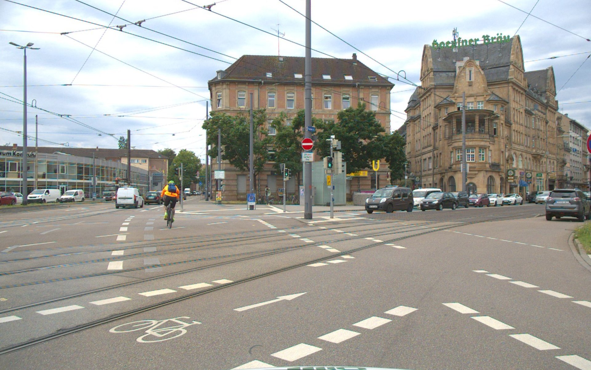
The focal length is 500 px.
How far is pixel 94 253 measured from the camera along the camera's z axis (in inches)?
455

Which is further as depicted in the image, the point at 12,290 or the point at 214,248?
the point at 214,248

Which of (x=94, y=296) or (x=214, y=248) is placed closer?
(x=94, y=296)

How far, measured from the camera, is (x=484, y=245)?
44.7ft

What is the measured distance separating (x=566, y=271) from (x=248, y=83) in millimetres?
60020

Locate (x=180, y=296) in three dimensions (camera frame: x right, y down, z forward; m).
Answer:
(-1.61, 1.46, 6.66)

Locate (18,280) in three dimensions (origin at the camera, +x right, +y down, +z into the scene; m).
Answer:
(-4.45, 1.48, 7.85)

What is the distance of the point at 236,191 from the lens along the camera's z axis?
66.4 metres

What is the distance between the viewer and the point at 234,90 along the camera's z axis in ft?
219

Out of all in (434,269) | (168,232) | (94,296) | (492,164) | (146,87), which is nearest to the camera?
(94,296)

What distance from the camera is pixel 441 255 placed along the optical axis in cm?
1135

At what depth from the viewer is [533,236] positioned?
16178 mm

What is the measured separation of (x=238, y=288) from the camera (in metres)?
7.31

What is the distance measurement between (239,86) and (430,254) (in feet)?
191

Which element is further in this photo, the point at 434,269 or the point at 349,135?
the point at 349,135

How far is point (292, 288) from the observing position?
292 inches

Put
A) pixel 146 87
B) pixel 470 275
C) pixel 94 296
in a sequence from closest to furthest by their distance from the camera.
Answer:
pixel 94 296
pixel 470 275
pixel 146 87

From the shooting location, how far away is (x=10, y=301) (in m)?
6.42

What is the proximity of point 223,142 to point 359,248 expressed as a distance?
2002 inches

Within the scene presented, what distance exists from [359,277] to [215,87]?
203ft

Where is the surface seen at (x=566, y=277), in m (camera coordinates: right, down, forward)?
(4.74, 1.62, 8.84)

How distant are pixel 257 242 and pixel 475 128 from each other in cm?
6153

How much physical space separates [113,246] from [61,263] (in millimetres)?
3123
